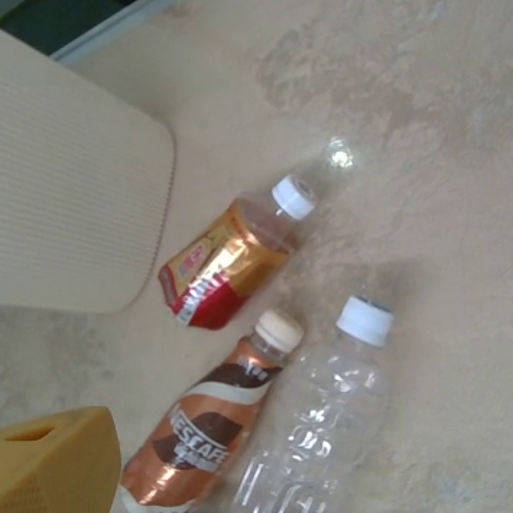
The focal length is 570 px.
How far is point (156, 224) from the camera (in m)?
0.530
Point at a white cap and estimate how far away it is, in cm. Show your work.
Position in the image: (364, 320)
Edge pixels: (342, 310), (388, 331)
Size in the image = √((388 - 342)² + (331 - 310)²) = 51 px
True size ≈ 3.0 cm
Distance from the camera = focal length × true size / size in the image = 570 × 3.0 / 51 = 33.5 cm
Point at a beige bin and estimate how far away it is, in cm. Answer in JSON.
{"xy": [26, 181], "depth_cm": 42.4}
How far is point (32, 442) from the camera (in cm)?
7.8
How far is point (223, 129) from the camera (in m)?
0.522
